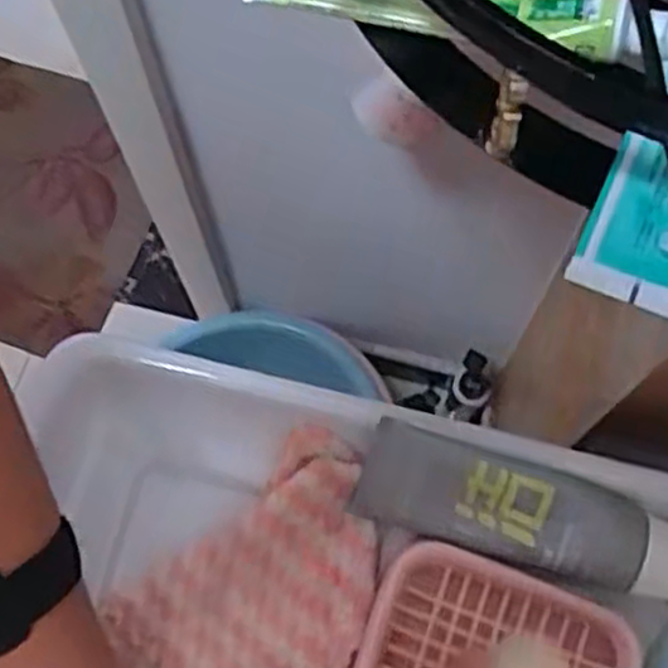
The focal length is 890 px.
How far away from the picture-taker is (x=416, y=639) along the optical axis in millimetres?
448

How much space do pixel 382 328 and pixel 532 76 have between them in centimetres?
83.1

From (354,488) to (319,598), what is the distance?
53 mm

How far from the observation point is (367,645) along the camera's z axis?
1.474 feet

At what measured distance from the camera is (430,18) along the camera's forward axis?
33.7cm

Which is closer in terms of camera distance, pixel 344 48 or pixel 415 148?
pixel 415 148

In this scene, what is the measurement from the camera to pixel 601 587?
445 millimetres

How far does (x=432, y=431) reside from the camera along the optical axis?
45.1 cm

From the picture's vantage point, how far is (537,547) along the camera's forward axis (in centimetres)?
44.4

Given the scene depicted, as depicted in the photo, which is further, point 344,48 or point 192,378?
point 344,48

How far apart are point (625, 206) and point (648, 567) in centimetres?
20.2

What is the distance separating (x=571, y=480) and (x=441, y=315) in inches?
24.68

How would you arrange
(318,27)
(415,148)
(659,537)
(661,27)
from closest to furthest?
(661,27) < (659,537) < (415,148) < (318,27)

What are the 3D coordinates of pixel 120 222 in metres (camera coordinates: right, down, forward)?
(-0.320, -0.171, 1.345)

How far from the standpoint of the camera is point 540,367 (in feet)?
3.356

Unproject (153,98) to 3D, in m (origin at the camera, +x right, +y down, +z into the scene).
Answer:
(-0.145, -0.190, 0.705)

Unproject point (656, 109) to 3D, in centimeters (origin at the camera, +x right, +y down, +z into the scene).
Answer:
(9.8, -6.8, 26.0)

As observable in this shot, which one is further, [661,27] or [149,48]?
[149,48]

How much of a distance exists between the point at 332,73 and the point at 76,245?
678 mm

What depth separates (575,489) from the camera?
0.444 metres

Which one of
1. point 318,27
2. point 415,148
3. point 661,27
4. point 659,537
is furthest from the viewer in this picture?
point 318,27

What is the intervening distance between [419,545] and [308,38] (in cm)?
47.2

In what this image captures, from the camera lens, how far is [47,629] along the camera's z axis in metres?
0.379
